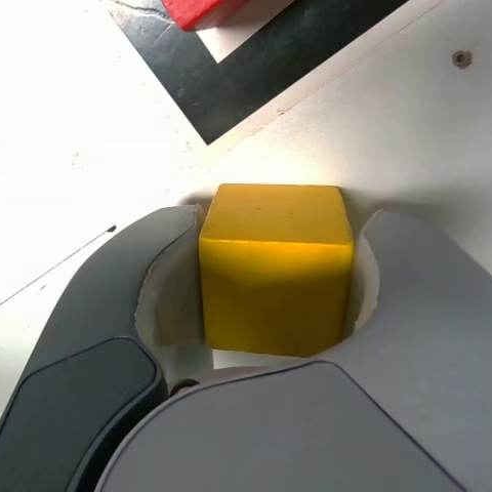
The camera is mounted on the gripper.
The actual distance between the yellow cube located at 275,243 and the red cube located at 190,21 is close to 55 mm.
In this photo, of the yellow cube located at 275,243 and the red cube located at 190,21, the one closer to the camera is the red cube.
